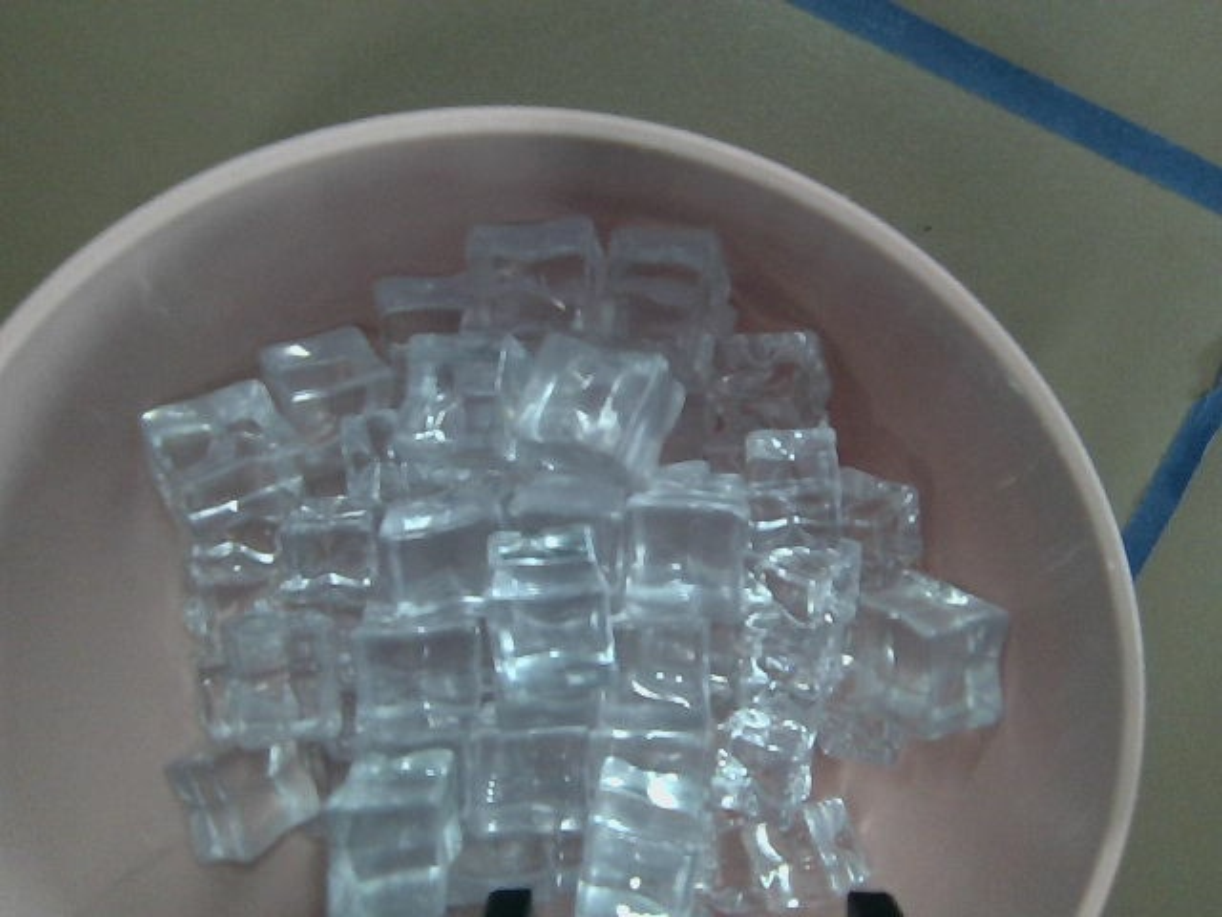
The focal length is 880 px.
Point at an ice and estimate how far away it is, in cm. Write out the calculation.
Position in the image: (243, 801)
Edge pixels: (187, 820), (309, 775)
Span in the image = √((309 - 187)² + (820 - 775)²) = 130 px
Real span ≈ 2.8 cm
Distance from the camera = focal length × real span / span in the image = 880 × 2.8 / 130 = 19.0 cm
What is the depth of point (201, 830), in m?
0.193
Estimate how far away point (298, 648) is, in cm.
18.7
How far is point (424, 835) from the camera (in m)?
0.176
